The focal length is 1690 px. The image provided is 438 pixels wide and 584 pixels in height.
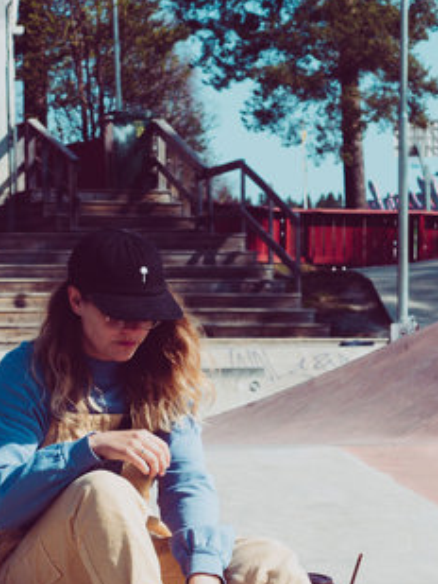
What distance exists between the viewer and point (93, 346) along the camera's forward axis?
14.7 feet

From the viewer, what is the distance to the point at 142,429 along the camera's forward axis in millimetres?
4454

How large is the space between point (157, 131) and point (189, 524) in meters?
21.2

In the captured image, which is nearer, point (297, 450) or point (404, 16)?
point (297, 450)

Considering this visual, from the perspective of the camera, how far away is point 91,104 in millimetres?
38849

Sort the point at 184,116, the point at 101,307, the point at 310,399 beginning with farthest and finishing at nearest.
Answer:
the point at 184,116, the point at 310,399, the point at 101,307

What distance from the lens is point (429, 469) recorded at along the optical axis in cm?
757

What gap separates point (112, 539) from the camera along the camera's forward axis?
4.10 meters

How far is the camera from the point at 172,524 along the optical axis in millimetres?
4322

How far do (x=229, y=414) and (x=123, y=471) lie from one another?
6.91m

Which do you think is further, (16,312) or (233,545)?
(16,312)

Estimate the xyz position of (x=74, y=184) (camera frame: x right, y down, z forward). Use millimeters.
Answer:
(-1948, -1448, 22904)

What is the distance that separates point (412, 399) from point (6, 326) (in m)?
10.7

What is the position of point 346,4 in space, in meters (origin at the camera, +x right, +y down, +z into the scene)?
(2.73, -6.13, 36.64)

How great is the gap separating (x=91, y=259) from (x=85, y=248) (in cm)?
5

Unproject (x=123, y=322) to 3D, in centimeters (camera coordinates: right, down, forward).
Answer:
(-25, 8, 437)

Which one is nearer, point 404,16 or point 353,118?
point 404,16

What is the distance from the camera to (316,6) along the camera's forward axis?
3792 centimetres

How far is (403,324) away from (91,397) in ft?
59.0

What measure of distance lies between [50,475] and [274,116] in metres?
35.3

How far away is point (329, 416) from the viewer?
9798mm

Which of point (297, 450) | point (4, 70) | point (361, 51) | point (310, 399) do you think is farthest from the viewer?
point (361, 51)

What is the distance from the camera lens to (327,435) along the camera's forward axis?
30.0ft
